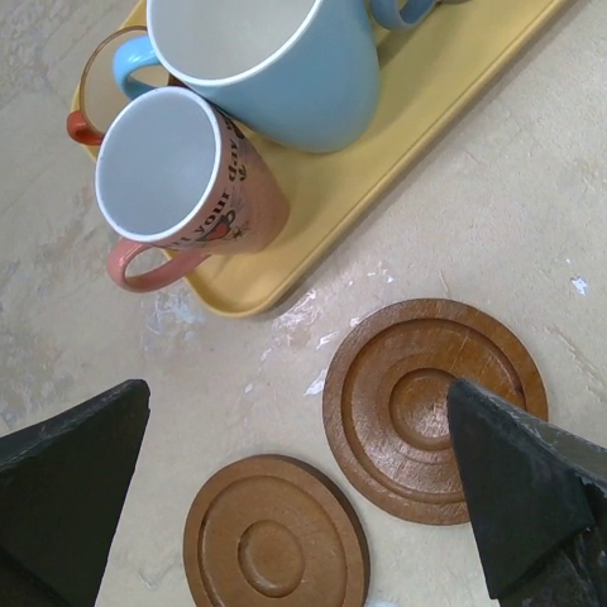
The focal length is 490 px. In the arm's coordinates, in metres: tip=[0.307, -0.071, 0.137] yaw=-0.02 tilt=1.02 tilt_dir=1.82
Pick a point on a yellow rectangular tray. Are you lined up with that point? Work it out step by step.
Yellow rectangular tray: at (436, 66)
Where the gripper would land, going straight down: (391, 384)
Gap right in the image ≈ 0.029 m
Gap up in the image ≈ 0.168 m
Image right, in the arm's axes = (cos(yaw), sin(yaw)) = (cos(-0.02), sin(-0.02)) = (1.000, -0.020)
Image up, in the arm's axes = (-sin(yaw), cos(yaw)) = (0.020, 1.000)
Move = gap right × image right + gap up × image up = 0.029 × (1.000, -0.020) + 0.168 × (0.020, 1.000) = (0.032, 0.167) m
Goal = tip + move = (0.307, -0.071) + (0.032, 0.167) = (0.339, 0.096) m
Distance to move = √(0.032² + 0.167²) = 0.170 m
Lined up (within 0.02 m)? 0.170 ≥ 0.02, so no
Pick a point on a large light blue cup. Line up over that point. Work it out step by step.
Large light blue cup: at (287, 66)
Where the gripper would land, going straight down: (391, 384)
Gap right in the image ≈ -0.011 m
Gap up in the image ≈ 0.120 m
Image right, in the arm's axes = (cos(yaw), sin(yaw)) = (cos(-0.02), sin(-0.02)) = (1.000, -0.020)
Image up, in the arm's axes = (-sin(yaw), cos(yaw)) = (0.020, 1.000)
Move = gap right × image right + gap up × image up = -0.011 × (1.000, -0.020) + 0.120 × (0.020, 1.000) = (-0.009, 0.120) m
Goal = tip + move = (0.307, -0.071) + (-0.009, 0.120) = (0.298, 0.049) m
Distance to move = √((-0.009)² + 0.120²) = 0.120 m
Already lined up (within 0.02 m)? 0.120 ≥ 0.02, so no
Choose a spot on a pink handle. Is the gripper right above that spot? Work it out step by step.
Pink handle: at (175, 268)
Where the gripper would land, going straight down: (391, 384)
Gap right in the image ≈ -0.110 m
Gap up in the image ≈ 0.063 m
Image right, in the arm's axes = (cos(yaw), sin(yaw)) = (cos(-0.02), sin(-0.02)) = (1.000, -0.020)
Image up, in the arm's axes = (-sin(yaw), cos(yaw)) = (0.020, 1.000)
Move = gap right × image right + gap up × image up = -0.110 × (1.000, -0.020) + 0.063 × (0.020, 1.000) = (-0.109, 0.065) m
Goal = tip + move = (0.307, -0.071) + (-0.109, 0.065) = (0.198, -0.006) m
Distance to move = √((-0.109)² + 0.065²) = 0.127 m
Lined up (within 0.02 m)? 0.127 ≥ 0.02, so no
